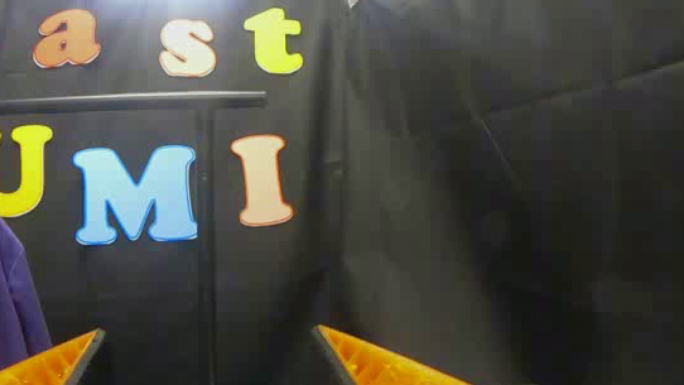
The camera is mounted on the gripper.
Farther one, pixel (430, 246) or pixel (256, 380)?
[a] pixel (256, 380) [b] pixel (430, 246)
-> a
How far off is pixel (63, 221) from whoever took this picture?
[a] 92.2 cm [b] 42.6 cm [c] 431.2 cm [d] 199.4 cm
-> a
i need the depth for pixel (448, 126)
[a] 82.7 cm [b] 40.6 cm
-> a
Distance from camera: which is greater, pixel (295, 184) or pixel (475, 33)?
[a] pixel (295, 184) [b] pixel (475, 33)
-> a
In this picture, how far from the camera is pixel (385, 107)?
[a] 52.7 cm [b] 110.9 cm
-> b
